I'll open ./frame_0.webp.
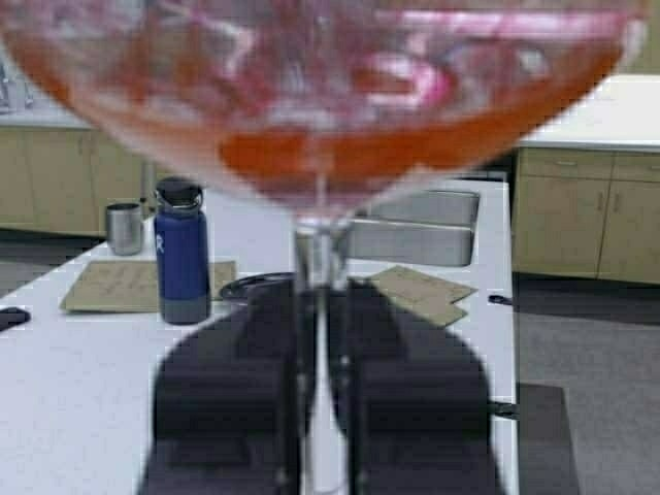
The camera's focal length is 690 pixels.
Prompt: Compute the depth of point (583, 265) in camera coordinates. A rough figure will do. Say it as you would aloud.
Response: Three hundred thirty-seven centimetres.

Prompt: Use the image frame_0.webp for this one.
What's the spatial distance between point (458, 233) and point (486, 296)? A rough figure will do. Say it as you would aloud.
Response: Forty-three centimetres.

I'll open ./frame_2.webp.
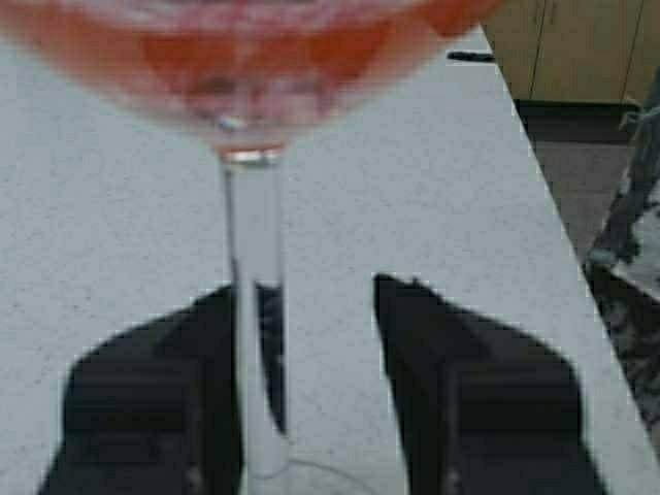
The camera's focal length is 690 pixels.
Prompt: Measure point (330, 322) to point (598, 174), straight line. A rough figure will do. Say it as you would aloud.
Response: Two hundred fifty-one centimetres.

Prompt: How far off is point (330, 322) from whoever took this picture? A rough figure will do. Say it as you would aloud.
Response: Twenty-four centimetres.

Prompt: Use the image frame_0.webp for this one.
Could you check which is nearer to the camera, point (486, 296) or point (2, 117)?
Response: Point (486, 296).

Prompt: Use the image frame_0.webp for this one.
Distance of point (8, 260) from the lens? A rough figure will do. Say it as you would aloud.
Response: Three hundred seventy-one centimetres.

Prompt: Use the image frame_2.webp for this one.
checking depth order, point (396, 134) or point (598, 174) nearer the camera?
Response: Point (396, 134).

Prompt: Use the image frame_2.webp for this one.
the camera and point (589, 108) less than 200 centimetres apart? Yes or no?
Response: No.

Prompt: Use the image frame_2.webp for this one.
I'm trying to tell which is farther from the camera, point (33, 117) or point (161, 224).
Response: Point (33, 117).

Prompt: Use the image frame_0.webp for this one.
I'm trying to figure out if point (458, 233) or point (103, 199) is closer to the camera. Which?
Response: Point (458, 233).

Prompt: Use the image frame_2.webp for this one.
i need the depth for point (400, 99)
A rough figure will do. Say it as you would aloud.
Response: Forty-seven centimetres.

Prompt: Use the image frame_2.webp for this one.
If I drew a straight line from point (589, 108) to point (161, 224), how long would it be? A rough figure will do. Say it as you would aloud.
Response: Three hundred twenty-three centimetres.

